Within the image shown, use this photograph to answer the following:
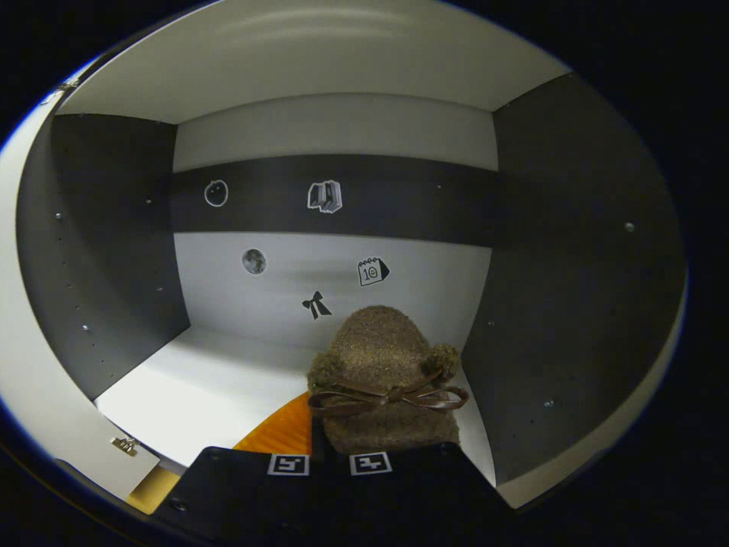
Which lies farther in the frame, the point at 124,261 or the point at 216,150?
the point at 216,150

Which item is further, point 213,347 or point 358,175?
point 213,347

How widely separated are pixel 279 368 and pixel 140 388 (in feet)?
0.719

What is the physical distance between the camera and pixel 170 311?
31.0 cm

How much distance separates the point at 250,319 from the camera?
35.4 centimetres

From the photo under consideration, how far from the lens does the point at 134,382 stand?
186mm

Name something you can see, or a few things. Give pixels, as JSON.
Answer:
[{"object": "brown shoe", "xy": [383, 380]}]

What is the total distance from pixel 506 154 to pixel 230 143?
0.376 m

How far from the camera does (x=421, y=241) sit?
0.304 metres

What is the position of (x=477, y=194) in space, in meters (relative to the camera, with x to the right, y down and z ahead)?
(0.152, -0.117, 0.280)

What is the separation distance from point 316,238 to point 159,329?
0.311m

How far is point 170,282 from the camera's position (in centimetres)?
31.0

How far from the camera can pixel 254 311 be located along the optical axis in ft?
1.145

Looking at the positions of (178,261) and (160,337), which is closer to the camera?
(160,337)

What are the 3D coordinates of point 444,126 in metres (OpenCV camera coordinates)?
(0.116, -0.218, 0.253)

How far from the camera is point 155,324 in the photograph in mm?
270

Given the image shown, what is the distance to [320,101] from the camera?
0.803ft

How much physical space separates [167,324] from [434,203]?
0.465m
